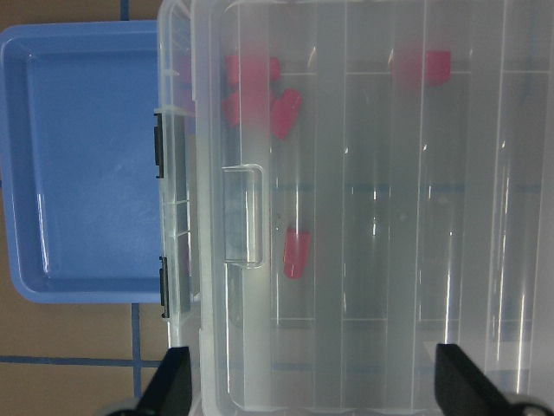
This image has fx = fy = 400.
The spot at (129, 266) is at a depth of 510 millimetres.
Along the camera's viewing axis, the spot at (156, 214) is 502 millimetres out.
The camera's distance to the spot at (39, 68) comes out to 485 millimetres.
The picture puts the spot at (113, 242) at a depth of 507 millimetres.
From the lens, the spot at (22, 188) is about 486 millimetres away.
